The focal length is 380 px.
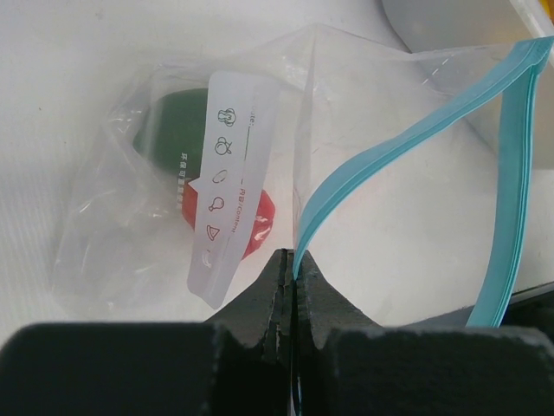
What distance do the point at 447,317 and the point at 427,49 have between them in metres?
0.278

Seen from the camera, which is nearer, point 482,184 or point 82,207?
point 82,207

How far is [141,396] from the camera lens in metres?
0.030

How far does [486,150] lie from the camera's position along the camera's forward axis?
1.348ft

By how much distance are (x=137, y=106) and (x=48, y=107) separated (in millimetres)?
62

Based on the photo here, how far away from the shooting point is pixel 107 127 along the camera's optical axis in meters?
0.301

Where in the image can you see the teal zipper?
(399, 143)

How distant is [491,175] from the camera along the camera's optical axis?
41.4 centimetres

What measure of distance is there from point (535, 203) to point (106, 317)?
0.478m

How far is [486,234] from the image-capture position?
1.353 ft

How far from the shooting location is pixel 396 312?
1.239 feet

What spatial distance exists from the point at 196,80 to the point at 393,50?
19.7 centimetres

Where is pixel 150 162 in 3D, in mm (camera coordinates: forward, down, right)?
(303, -36, -100)

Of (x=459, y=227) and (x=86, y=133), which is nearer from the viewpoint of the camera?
(x=86, y=133)

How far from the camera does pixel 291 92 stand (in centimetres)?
35.0

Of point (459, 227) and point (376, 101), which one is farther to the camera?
point (459, 227)

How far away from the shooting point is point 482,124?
1.257 feet

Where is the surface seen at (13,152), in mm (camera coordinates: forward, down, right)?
(282, -40, -190)
